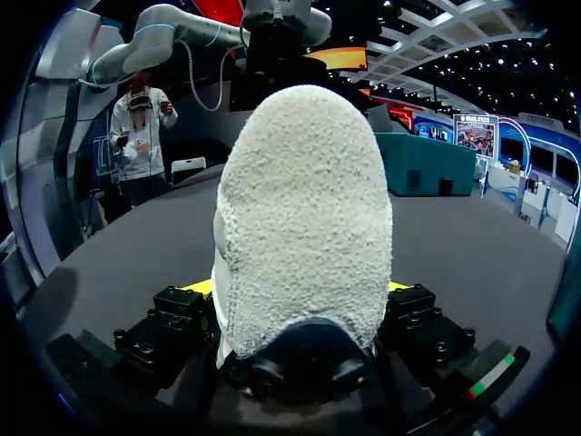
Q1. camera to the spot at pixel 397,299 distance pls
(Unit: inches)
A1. 2.8 in, roughly.

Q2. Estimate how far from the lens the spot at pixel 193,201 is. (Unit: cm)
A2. I'd estimate 37.3 cm.

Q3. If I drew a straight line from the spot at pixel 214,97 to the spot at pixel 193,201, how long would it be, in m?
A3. Around 2.607 m, point to point.

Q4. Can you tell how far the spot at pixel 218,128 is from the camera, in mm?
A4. The camera is 2359 mm from the spot at pixel 218,128.

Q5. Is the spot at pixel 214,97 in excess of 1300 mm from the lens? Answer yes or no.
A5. Yes.

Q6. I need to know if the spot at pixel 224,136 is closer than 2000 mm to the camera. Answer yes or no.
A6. No.

